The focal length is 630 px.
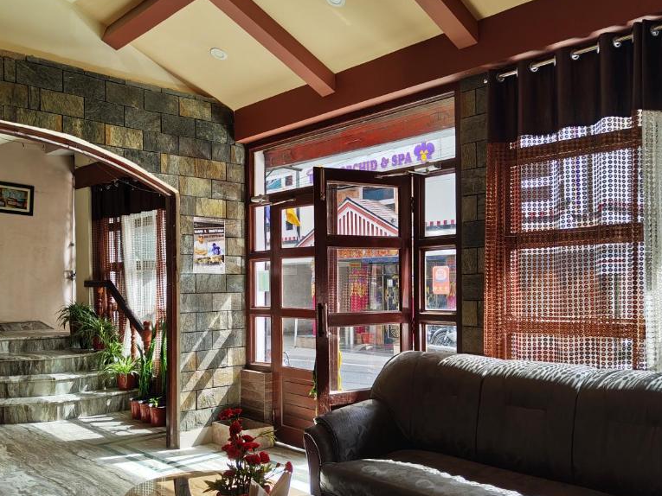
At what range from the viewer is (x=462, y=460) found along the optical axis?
3.12 metres

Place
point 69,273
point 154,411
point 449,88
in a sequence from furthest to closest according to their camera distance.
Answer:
point 69,273
point 154,411
point 449,88

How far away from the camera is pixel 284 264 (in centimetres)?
521

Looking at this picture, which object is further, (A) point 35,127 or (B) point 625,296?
(A) point 35,127

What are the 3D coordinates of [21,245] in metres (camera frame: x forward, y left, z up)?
(7.95, 3.99, 0.03)

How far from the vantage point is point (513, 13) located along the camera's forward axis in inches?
139

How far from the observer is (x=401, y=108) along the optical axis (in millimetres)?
4346

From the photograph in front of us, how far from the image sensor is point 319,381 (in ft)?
13.6

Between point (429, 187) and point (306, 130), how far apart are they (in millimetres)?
1210

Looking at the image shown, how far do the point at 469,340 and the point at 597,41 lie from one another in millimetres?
1769

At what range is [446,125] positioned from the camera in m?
4.15

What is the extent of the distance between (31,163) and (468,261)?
645 centimetres

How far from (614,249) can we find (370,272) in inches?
62.7

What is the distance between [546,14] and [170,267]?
324 centimetres

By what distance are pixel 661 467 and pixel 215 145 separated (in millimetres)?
3990

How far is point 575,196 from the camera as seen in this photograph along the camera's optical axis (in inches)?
133

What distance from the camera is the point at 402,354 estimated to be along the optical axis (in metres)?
3.72

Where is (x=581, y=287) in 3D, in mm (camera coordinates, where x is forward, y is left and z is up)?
(3346, -1304, -208)

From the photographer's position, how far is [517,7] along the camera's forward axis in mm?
3511

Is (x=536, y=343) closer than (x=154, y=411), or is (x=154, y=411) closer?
(x=536, y=343)

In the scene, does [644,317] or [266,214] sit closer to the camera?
[644,317]

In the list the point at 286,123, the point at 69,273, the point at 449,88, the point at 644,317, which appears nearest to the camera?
the point at 644,317

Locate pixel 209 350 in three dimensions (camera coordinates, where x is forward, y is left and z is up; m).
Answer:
(5.17, 1.01, -0.85)
